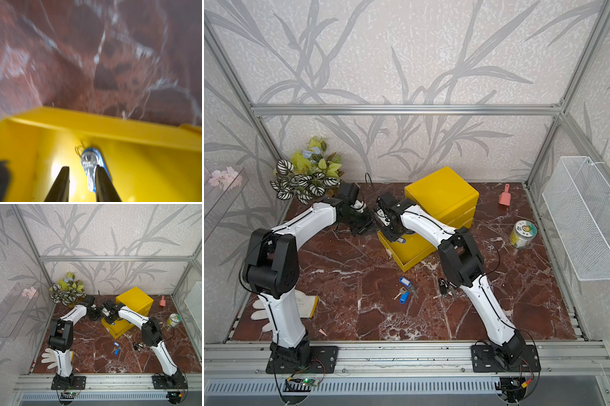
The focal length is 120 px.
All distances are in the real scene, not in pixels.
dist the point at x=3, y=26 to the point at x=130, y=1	12.7cm
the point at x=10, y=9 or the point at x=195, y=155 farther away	the point at x=195, y=155
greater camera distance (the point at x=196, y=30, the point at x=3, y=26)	the point at x=196, y=30
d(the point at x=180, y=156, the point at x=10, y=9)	22.1cm
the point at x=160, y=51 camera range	13.6cm
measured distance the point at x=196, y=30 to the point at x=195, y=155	12.0cm
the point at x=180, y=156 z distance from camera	14.3cm
